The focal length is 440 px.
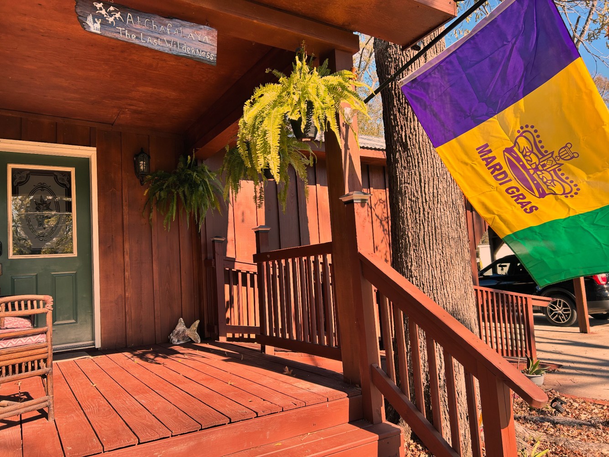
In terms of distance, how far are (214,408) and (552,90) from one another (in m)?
2.47

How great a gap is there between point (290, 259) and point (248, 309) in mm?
1416

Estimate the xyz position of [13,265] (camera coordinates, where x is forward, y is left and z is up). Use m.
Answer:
(4.18, 2.75, -0.35)

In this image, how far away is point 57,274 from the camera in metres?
4.41

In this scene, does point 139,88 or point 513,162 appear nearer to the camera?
point 513,162

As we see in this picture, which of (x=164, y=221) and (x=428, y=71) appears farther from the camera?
(x=164, y=221)

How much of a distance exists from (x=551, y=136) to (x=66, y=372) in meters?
3.79

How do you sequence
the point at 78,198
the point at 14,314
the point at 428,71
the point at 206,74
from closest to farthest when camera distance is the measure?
the point at 14,314
the point at 428,71
the point at 206,74
the point at 78,198

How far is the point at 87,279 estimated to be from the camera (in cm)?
455

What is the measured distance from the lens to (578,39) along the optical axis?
5.38 metres

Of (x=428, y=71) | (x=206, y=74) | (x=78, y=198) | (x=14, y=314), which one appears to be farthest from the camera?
(x=78, y=198)

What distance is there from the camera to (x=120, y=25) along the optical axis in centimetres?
236

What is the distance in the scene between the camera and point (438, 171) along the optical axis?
11.6ft

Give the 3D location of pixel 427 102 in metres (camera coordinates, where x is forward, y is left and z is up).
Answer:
(2.82, -0.79, 0.80)

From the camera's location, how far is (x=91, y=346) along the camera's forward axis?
4538mm

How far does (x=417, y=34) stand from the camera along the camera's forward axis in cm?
297

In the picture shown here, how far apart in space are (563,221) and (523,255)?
28cm

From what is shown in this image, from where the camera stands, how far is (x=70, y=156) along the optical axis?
460cm

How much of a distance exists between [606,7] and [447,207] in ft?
13.7

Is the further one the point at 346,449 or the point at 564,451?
the point at 564,451

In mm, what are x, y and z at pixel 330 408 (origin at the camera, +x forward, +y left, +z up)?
(2561, -152, -1042)

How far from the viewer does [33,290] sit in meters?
4.25

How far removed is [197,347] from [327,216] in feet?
8.84
